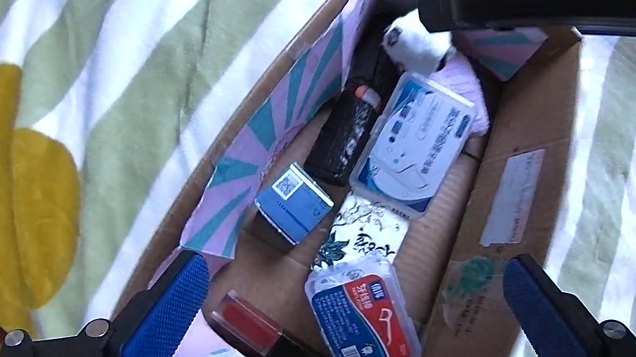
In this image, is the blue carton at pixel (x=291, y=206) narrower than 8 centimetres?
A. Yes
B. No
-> A. Yes
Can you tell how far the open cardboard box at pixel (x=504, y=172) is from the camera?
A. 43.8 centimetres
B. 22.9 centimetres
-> B. 22.9 centimetres
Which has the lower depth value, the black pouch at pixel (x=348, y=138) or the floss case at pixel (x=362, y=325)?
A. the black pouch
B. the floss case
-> B. the floss case
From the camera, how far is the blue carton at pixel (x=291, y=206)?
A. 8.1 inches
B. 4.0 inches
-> A. 8.1 inches
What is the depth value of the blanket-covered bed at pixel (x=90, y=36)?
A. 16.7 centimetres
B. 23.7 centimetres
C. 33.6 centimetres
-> B. 23.7 centimetres
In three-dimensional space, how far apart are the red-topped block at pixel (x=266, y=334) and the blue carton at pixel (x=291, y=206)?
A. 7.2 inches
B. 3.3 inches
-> B. 3.3 inches
